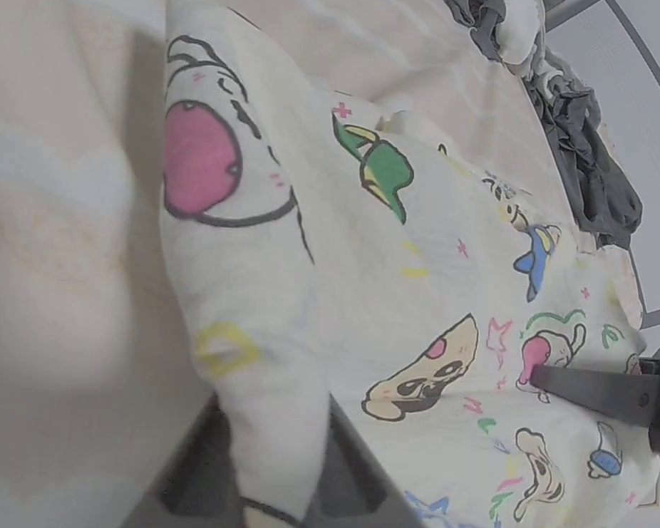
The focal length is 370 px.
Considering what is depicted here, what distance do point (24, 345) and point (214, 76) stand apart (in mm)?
69

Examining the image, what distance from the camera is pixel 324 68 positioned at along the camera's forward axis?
0.543 ft

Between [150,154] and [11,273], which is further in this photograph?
[150,154]

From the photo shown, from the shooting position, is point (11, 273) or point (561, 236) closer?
point (11, 273)

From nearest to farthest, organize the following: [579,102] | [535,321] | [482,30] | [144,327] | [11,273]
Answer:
[11,273] → [144,327] → [535,321] → [482,30] → [579,102]

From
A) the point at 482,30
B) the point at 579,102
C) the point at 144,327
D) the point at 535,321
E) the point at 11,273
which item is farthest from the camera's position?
the point at 579,102

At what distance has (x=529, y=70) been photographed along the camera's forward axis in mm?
571

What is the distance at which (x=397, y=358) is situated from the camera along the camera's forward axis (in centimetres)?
10.3

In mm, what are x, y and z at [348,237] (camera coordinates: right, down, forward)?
(4, -6, 87)

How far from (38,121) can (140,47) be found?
46 millimetres

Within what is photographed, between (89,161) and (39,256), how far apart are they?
2.7 cm

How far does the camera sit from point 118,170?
8.1 cm

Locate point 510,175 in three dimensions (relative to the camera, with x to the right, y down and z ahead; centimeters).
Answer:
(17.6, -7.8, 33.6)

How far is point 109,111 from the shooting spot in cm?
8.5

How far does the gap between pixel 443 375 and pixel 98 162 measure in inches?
4.68

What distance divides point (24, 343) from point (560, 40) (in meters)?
2.118

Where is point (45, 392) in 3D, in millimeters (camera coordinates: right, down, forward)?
(-56, 29, 62)

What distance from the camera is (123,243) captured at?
80 mm

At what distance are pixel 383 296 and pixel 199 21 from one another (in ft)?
0.267

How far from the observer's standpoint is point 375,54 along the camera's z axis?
20.8cm

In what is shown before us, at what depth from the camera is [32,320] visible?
0.063m

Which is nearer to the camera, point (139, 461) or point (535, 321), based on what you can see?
point (139, 461)

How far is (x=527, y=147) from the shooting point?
1.417 ft
